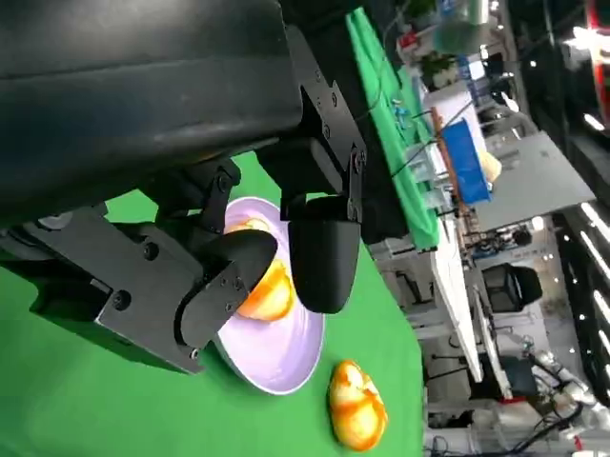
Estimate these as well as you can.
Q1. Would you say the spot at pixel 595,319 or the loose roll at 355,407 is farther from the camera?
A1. the spot at pixel 595,319

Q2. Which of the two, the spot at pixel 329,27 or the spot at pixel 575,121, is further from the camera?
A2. the spot at pixel 575,121

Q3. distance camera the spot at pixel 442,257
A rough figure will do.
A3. ~116 cm

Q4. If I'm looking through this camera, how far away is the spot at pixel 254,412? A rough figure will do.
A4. ~33 cm

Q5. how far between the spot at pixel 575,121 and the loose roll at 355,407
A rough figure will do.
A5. ~492 cm

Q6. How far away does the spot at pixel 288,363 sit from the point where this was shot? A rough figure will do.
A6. ~39 cm

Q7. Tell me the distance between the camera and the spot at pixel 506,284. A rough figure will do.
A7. ~231 cm

